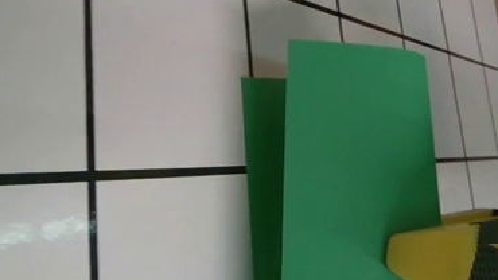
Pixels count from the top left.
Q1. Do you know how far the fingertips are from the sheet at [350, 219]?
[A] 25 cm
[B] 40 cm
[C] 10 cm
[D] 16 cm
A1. D

